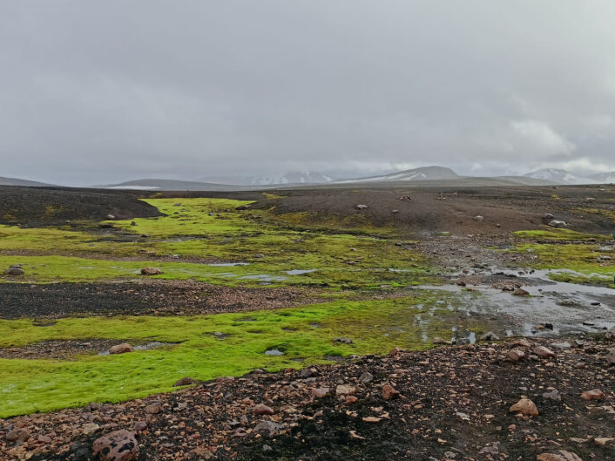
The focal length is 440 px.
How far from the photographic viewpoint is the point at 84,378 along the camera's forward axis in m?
11.3

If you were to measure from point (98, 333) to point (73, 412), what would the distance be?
7.40 m

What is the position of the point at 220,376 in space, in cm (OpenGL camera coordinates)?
(-204, -349, -1099)

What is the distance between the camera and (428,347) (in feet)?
44.8

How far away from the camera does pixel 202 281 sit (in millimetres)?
25823

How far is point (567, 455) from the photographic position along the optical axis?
656 centimetres

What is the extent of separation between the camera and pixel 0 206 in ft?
200

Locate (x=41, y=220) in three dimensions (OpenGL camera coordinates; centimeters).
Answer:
(-3355, 143, -5897)

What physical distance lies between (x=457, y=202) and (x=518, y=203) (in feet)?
48.7

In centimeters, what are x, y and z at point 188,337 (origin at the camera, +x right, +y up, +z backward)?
(-390, -355, -1522)

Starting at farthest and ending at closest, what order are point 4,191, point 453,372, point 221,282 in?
point 4,191 > point 221,282 > point 453,372

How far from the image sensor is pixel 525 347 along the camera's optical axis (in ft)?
37.7

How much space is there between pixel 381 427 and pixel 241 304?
13555 mm

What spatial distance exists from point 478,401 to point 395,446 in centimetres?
260

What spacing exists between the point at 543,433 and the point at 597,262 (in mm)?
30845

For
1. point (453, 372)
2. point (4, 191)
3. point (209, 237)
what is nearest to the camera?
point (453, 372)

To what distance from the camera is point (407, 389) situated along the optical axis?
9.42 m

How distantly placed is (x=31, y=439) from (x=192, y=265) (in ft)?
79.8

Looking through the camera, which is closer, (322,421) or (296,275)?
(322,421)

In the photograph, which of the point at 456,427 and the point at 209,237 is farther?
the point at 209,237

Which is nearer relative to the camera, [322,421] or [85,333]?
[322,421]

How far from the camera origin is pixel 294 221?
201 feet

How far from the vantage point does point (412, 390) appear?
9375 millimetres
